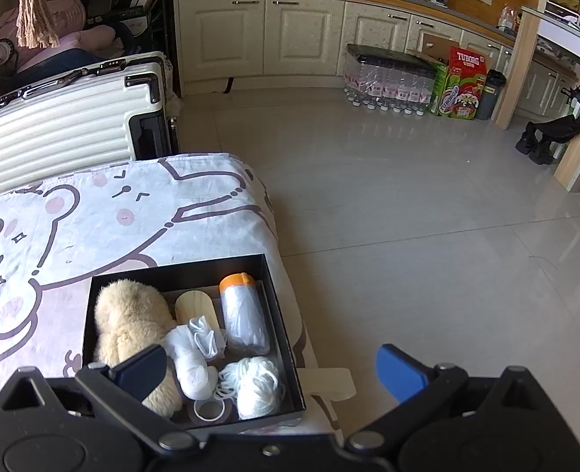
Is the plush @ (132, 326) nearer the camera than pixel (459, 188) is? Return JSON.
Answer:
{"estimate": true}
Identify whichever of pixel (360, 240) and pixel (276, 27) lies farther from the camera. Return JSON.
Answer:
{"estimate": "pixel (276, 27)"}
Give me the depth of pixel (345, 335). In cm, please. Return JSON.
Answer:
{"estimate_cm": 55.9}
